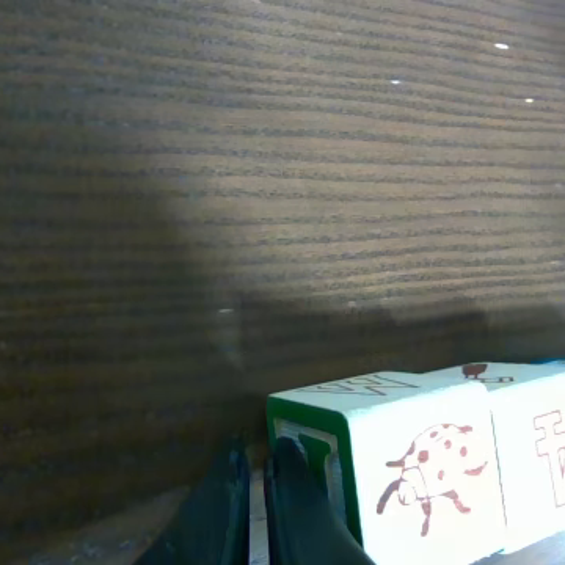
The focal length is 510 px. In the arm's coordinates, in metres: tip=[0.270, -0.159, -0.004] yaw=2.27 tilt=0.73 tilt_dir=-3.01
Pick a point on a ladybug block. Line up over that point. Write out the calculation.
Ladybug block: pixel (430, 473)
Going straight down, the gripper lands at: (243, 459)
Gap right in the picture ≈ 0.020 m
Gap up in the picture ≈ 0.002 m
Picture right, in the arm's axes = (cos(yaw), sin(yaw)) = (cos(2.27), sin(2.27)) = (-0.644, 0.765)
Picture up, in the arm's axes = (-sin(yaw), cos(yaw)) = (-0.765, -0.644)
Move = gap right · picture right + gap up · picture up = 0.020 · (-0.644, 0.765) + 0.002 · (-0.765, -0.644) = (-0.014, 0.014) m
New position = tip + move = (0.270, -0.159) + (-0.014, 0.014) = (0.256, -0.145) m
Distance to move = √((-0.014)² + 0.014²) = 0.01980 m
Lined up to begin with (within 0.02 m)? 0.01980 < 0.02, so yes
